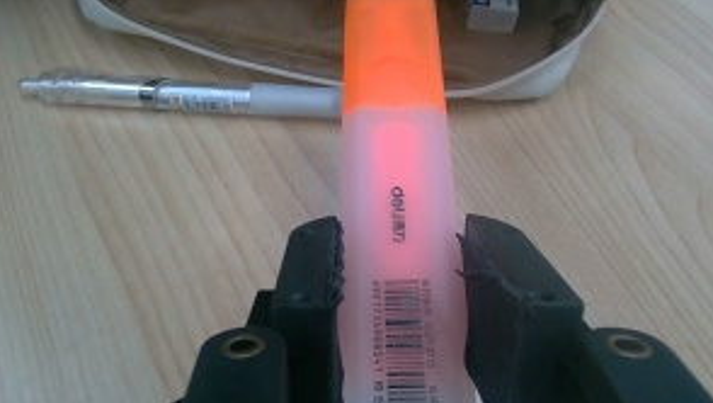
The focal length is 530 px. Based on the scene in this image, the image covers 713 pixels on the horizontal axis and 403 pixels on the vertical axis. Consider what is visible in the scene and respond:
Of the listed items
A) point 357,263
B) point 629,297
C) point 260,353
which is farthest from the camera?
point 629,297

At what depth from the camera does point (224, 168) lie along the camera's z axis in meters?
0.191

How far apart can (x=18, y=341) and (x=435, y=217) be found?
143 mm

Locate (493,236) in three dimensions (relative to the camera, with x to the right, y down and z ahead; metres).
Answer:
(0.022, 0.006, 0.084)

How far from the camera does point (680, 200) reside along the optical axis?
17.6cm

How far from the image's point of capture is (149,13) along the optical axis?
0.215 metres

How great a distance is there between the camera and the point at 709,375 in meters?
0.145

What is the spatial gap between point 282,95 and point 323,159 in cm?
2.9

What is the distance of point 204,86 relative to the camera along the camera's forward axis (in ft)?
0.656

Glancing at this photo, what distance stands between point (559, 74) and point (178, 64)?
14.9cm

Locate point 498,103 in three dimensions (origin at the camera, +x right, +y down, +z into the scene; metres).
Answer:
(0.054, -0.037, 0.202)

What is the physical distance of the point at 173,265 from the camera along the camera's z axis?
0.559ft

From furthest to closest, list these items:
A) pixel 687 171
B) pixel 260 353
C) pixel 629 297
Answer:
pixel 687 171
pixel 629 297
pixel 260 353

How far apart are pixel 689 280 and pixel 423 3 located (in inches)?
4.67

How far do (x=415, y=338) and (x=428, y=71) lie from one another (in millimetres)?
54

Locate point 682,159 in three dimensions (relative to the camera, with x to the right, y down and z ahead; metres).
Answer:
(0.114, -0.015, 0.185)

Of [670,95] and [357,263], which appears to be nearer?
[357,263]

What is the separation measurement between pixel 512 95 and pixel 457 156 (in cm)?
3.3

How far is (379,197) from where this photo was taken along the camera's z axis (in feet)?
0.295

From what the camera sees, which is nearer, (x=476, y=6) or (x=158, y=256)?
(x=158, y=256)

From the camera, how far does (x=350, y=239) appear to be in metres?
0.087

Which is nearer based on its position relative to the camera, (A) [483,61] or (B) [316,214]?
(B) [316,214]

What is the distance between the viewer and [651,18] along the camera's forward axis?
0.224 metres
